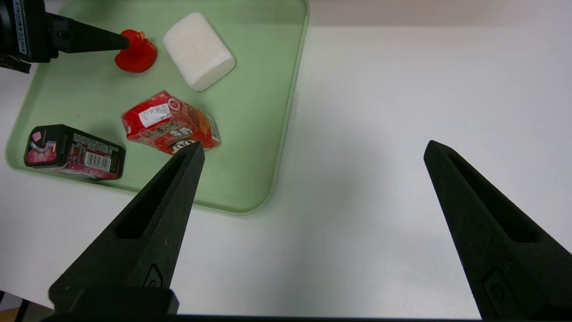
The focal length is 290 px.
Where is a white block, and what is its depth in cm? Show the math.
Pixel: (199, 52)
Edges: (176, 23), (218, 80)
Apparent size = sqrt((218 - 176)^2 + (80 - 23)^2) = 71 px
True size: about 8.7 cm
Distance = focal length * true size / apparent size = 290 * 8.7 / 71 = 35.5 cm
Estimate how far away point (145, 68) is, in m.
0.367
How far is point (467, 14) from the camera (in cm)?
29.6
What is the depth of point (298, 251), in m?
0.277
